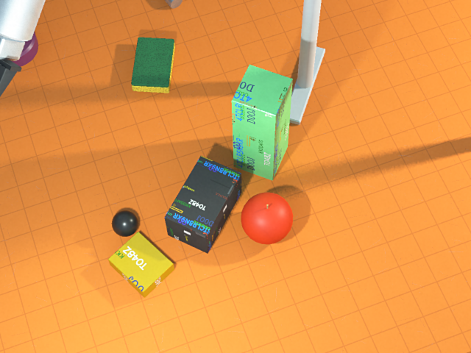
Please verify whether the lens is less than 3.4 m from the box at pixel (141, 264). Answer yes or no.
Yes

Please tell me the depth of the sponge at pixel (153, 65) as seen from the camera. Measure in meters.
About 1.61 m

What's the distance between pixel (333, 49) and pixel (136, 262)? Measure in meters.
About 0.53 m

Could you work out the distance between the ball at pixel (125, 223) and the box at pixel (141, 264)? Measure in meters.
About 0.07 m

